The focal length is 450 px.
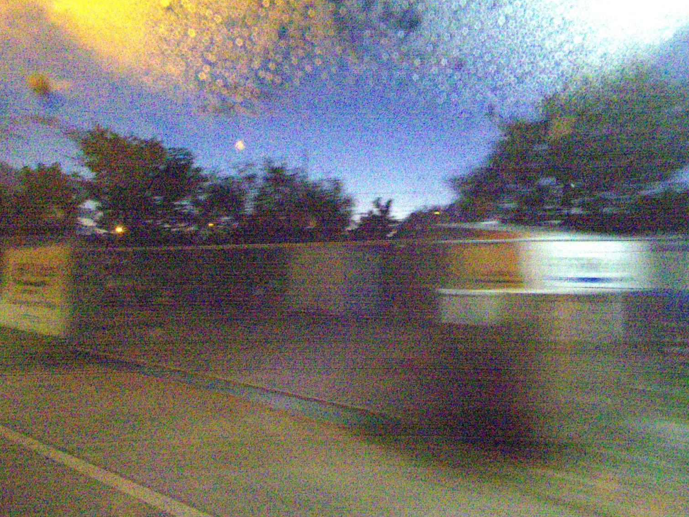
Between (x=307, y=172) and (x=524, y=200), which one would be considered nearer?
(x=524, y=200)

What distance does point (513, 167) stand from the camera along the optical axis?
14.9 meters

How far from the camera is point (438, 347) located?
9311 millimetres

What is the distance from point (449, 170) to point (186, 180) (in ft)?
54.8

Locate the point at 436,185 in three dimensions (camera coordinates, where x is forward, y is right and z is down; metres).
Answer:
(4.15, 0.87, -0.65)

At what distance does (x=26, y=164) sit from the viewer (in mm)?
37775

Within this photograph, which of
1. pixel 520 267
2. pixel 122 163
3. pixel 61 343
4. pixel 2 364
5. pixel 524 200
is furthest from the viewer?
pixel 122 163

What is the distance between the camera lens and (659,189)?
13.5 m

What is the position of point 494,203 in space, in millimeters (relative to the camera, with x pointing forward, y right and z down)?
(16622, 5719, -2013)

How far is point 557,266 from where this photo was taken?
18.0 ft

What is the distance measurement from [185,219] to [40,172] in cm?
1547

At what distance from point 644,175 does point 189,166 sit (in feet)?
82.3

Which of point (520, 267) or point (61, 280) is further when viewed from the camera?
point (61, 280)

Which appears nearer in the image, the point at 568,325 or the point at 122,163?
the point at 568,325

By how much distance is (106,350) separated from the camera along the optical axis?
28.9 feet

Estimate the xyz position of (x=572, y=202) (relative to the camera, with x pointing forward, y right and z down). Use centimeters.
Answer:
(1416, 746, -176)

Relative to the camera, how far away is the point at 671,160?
12.8m

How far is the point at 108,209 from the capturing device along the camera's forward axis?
1094 inches

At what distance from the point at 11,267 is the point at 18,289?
156cm

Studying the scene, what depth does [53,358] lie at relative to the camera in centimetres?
787

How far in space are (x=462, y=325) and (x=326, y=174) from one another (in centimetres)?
1749

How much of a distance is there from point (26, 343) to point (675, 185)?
51.9 feet

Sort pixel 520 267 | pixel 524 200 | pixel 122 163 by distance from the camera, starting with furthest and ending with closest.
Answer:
1. pixel 122 163
2. pixel 524 200
3. pixel 520 267
